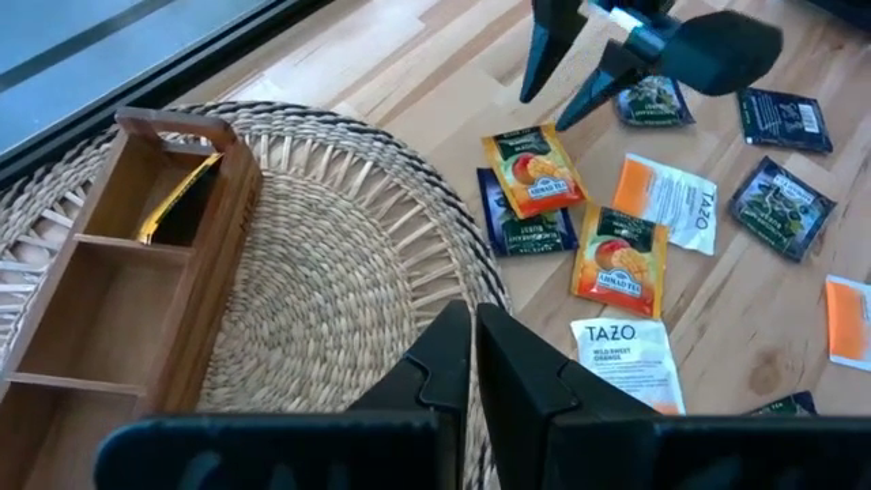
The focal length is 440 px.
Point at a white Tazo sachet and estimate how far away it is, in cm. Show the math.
Pixel: (663, 195)
Edges: (618, 187), (715, 219)
Size in pixels = √((715 - 618)² + (219 - 187)²) = 102 px
True size ≈ 8.1 cm
Depth = focal length · true size / size in pixels = 440 · 8.1 / 102 = 34.9 cm
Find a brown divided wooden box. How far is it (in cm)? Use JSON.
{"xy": [106, 362], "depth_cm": 26.1}
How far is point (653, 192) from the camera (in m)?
0.351
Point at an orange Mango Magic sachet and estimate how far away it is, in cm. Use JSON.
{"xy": [539, 178], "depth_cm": 34.3}
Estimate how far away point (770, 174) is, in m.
0.367
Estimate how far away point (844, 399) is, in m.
0.296
